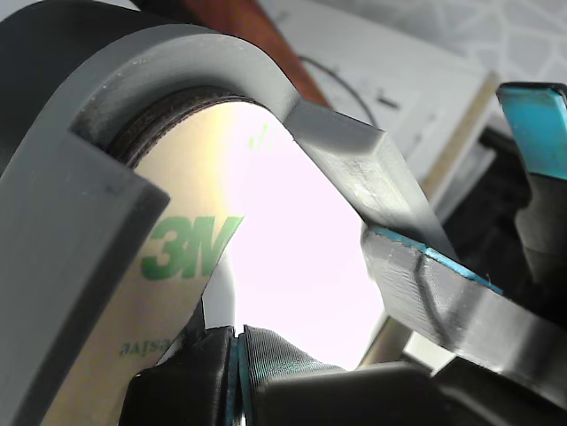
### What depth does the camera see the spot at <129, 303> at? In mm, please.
About 101 millimetres

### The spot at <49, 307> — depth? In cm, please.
About 7.3 centimetres

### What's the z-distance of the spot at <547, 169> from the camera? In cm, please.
About 16.9 centimetres

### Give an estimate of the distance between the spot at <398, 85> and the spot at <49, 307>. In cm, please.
About 185.2 centimetres

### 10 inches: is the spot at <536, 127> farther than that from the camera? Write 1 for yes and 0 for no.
0

